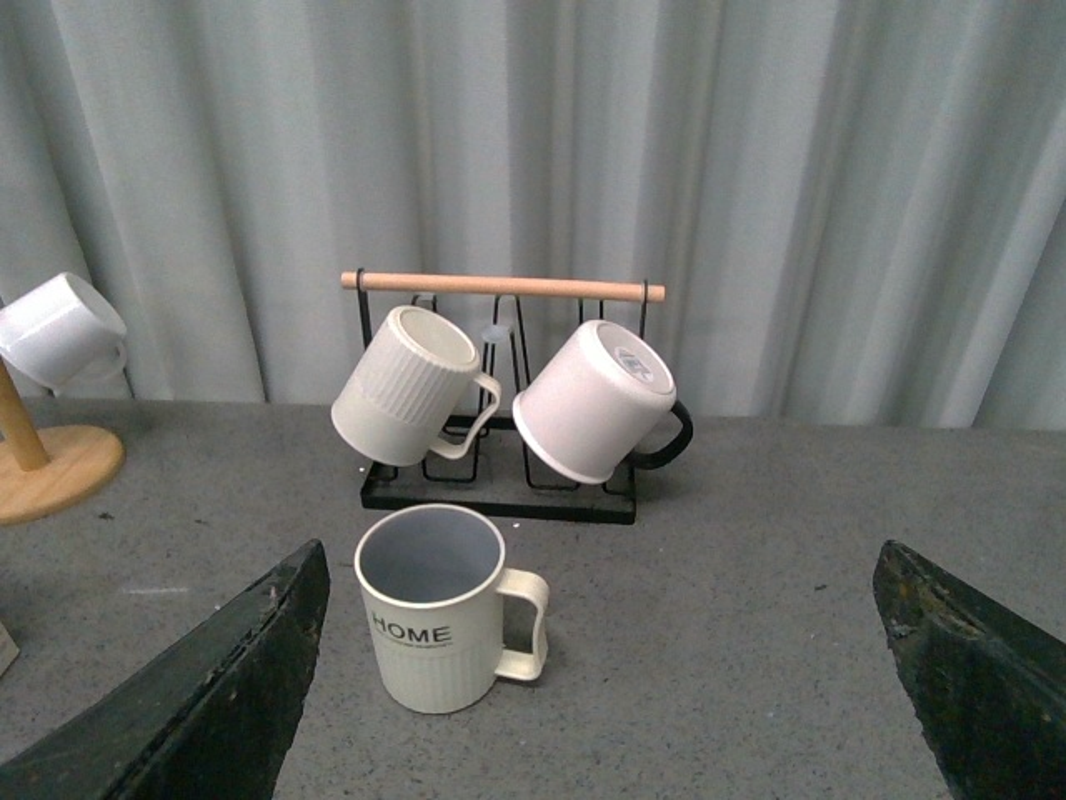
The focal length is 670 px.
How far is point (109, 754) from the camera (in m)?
0.06
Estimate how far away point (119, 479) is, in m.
0.58
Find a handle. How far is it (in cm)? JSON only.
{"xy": [520, 584], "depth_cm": 36.6}
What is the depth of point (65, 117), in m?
0.57
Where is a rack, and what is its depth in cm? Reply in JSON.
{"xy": [502, 479], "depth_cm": 58.6}
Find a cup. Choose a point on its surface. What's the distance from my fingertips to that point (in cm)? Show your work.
Where the fingertips would meet: pixel (586, 557), depth ≈ 10.0 cm
Cup: pixel (435, 579), depth ≈ 43.6 cm
Ahead = object depth − fingertip depth = 43.6 − 10.0 = 33.6 cm
Right of the fingertips ≈ -7.3 cm
Down from the fingertips ≈ 9.0 cm
Distance = √(ahead² + right² + down²) = √(33.6² + (-7.3)² + 9.0²) = 35.5 cm
